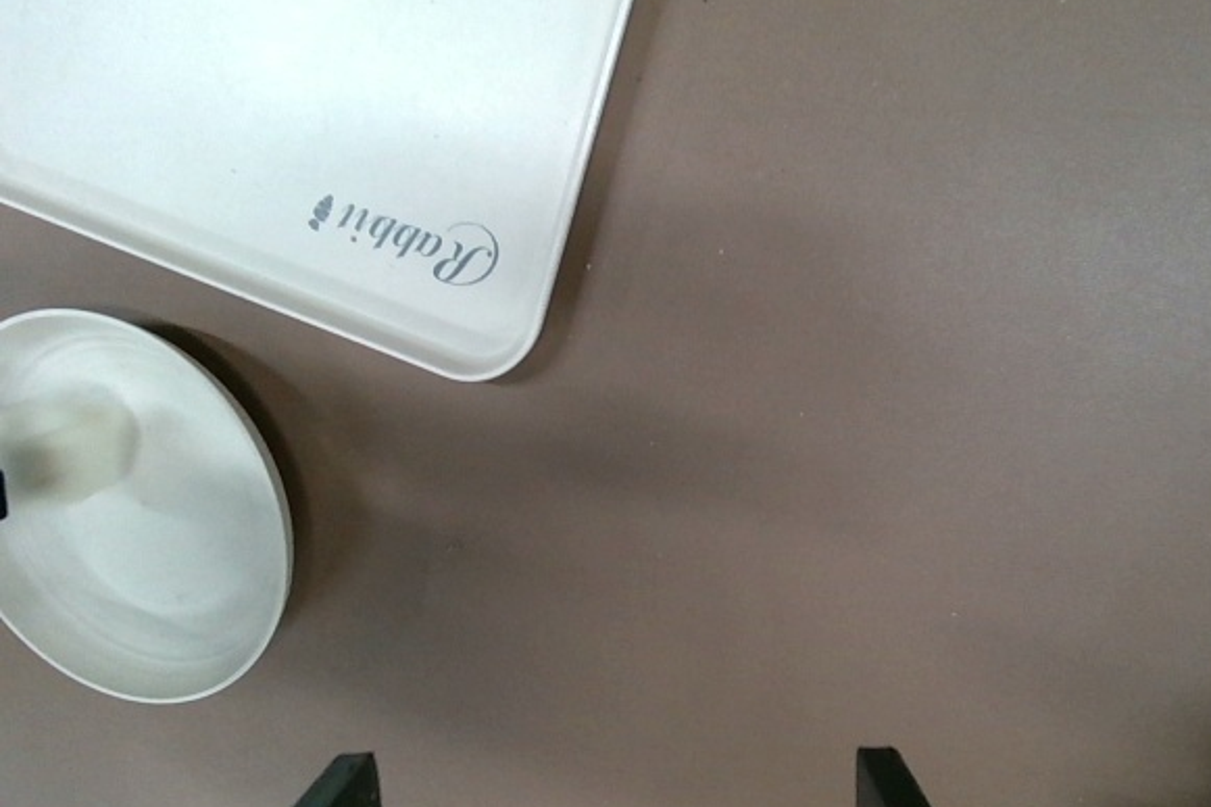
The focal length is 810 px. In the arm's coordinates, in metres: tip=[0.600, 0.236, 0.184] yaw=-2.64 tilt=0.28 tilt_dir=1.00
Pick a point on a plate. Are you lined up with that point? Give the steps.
Plate: pixel (146, 530)
Going straight down, the gripper lands at: (750, 505)
Gap right in the picture ≈ -0.309 m
Gap up in the picture ≈ -0.030 m
Picture right, in the arm's axes = (cos(yaw), sin(yaw)) = (cos(-2.64), sin(-2.64)) = (-0.877, -0.481)
Picture up, in the arm's axes = (-sin(yaw), cos(yaw)) = (0.481, -0.877)
Move = gap right × picture right + gap up × picture up = -0.309 × (-0.877, -0.481) + (-0.030) × (0.481, -0.877) = (0.257, 0.175) m
Goal = tip + move = (0.600, 0.236) + (0.257, 0.175) = (0.857, 0.411) m
Length of the move = √(0.257² + 0.175²) = 0.311 m
Lined up (within 0.02 m)? 0.311 ≥ 0.02, so no
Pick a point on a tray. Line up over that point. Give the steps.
Tray: pixel (340, 144)
Going straight down, the gripper lands at: (750, 505)
Gap right in the picture ≈ -0.173 m
Gap up in the picture ≈ 0.148 m
Picture right, in the arm's axes = (cos(yaw), sin(yaw)) = (cos(-2.64), sin(-2.64)) = (-0.877, -0.481)
Picture up, in the arm's axes = (-sin(yaw), cos(yaw)) = (0.481, -0.877)
Move = gap right × picture right + gap up × picture up = -0.173 × (-0.877, -0.481) + 0.148 × (0.481, -0.877) = (0.223, -0.047) m
Goal = tip + move = (0.600, 0.236) + (0.223, -0.047) = (0.823, 0.189) m
Length of the move = √(0.223² + (-0.047)²) = 0.228 m
Lined up before moving (within 0.02 m)? 0.228 ≥ 0.02, so no
